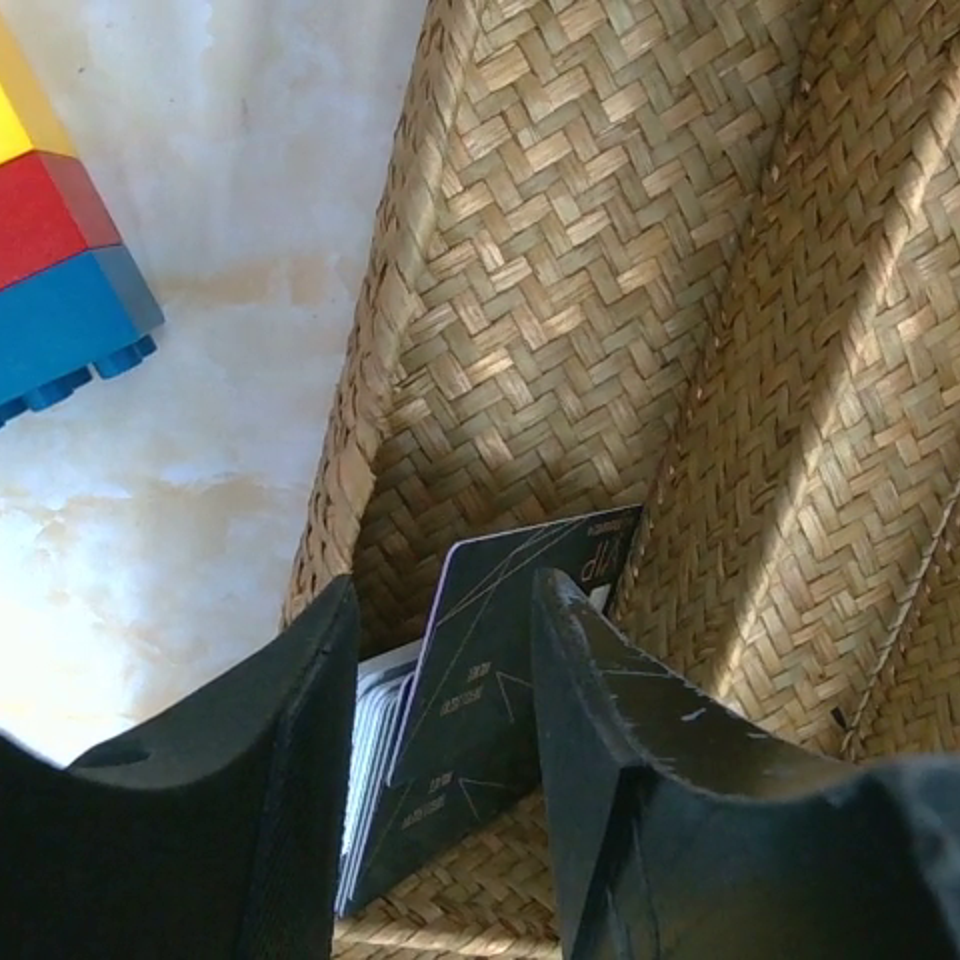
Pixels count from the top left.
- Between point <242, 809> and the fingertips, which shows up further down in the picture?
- Point <242, 809>
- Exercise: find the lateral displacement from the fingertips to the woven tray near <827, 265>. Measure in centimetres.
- Right: 7.5 centimeters
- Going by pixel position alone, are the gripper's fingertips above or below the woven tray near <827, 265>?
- Below
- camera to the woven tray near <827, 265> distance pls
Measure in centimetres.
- 17.1 centimeters
